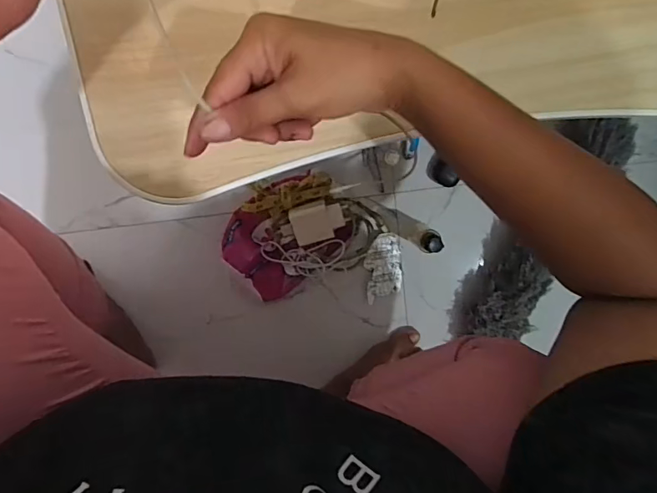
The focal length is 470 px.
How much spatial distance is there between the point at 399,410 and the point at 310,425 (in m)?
0.086

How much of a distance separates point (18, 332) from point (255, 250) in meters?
0.321

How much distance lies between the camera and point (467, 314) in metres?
0.650

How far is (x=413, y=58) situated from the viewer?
0.256 meters

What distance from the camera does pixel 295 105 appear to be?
25.3cm

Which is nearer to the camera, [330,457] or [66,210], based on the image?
[330,457]

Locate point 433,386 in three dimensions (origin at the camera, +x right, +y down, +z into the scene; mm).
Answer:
(79, 105, 348)

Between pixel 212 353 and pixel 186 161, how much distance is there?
0.362 metres

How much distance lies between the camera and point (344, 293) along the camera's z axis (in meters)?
0.666

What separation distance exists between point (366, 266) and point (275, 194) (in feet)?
0.531

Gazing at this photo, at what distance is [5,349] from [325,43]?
271 millimetres

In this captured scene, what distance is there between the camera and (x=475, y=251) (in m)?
0.659

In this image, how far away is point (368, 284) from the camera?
661 mm

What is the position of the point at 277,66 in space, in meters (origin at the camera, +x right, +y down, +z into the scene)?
(-0.028, -0.098, 0.256)

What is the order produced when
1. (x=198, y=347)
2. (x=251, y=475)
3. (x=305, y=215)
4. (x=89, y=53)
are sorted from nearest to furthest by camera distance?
(x=251, y=475) → (x=89, y=53) → (x=305, y=215) → (x=198, y=347)

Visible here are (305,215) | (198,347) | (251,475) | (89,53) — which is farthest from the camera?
(198,347)

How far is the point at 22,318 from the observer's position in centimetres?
31.1

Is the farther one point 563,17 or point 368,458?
point 563,17

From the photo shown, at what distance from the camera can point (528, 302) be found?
0.605 metres

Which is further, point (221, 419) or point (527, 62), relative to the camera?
point (527, 62)

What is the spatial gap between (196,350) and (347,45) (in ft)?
1.741

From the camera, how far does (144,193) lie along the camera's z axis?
391mm

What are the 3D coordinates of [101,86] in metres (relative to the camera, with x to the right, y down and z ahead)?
(-0.179, -0.126, 0.375)
